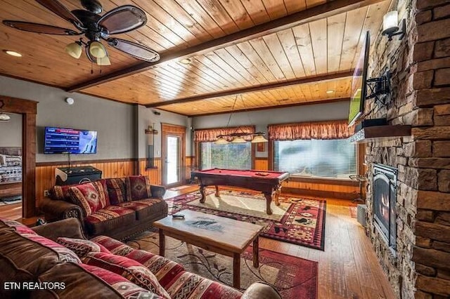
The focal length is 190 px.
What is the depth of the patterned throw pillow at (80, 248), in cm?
121.4
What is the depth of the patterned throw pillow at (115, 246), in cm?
172.7
